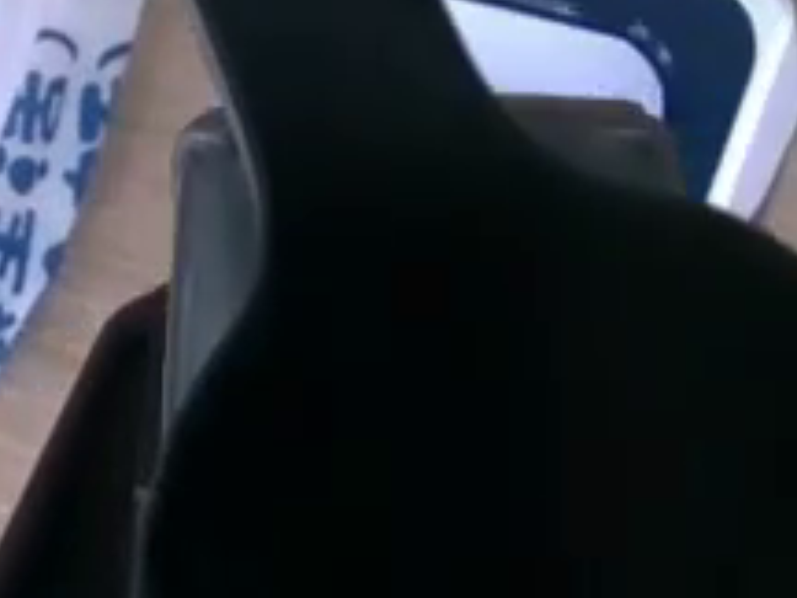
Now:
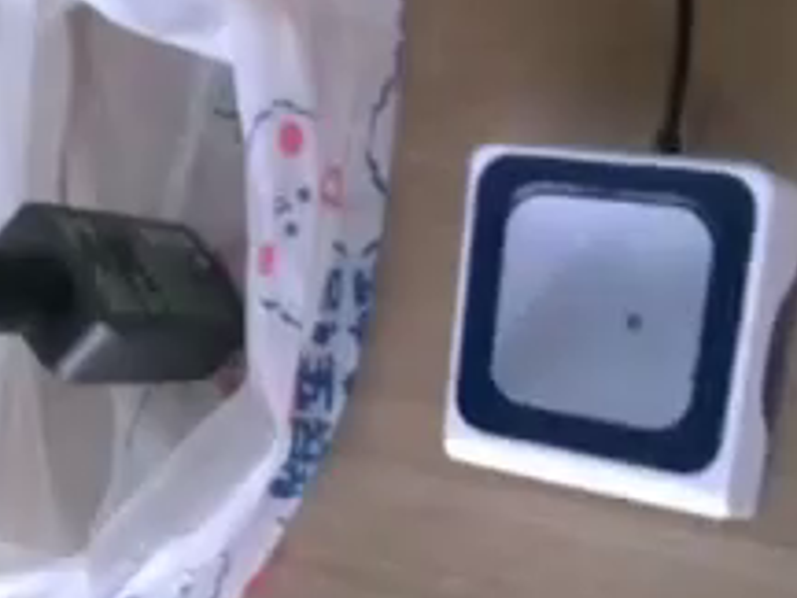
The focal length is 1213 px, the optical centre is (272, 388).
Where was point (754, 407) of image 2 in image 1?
hidden
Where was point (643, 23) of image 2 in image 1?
out of view
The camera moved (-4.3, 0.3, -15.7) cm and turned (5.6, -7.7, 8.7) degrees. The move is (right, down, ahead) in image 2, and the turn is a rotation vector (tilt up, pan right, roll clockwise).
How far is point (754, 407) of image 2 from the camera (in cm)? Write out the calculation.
In image 1: hidden, so can't triangulate
Estimated depth ≈ 35.8 cm
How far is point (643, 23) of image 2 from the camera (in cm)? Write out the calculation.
In image 1: out of view, so can't triangulate
Estimated depth ≈ 40.9 cm
